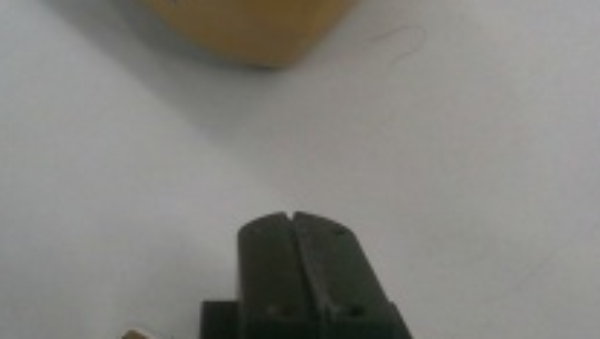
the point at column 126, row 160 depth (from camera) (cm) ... 15
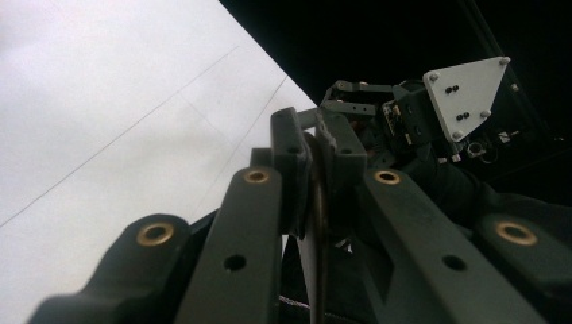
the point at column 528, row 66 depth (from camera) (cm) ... 118
